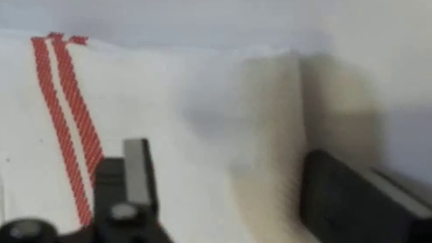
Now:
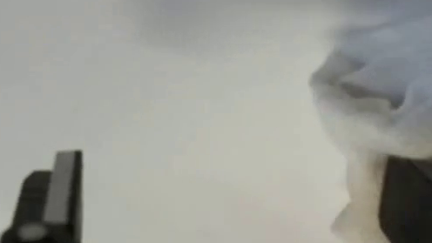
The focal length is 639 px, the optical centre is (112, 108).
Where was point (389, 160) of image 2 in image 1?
moved
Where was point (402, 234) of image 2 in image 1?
on the gripper
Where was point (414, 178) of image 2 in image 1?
on the gripper
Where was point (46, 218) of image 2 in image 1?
on the gripper
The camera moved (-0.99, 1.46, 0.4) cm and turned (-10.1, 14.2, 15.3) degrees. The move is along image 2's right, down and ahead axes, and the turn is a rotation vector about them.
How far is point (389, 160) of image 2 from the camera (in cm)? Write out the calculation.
In image 1: it moved, so can't triangulate
Depth ≈ 16.3 cm
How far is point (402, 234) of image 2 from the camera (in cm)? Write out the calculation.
In image 1: it moves with the camera, so can't triangulate
Depth ≈ 15.6 cm
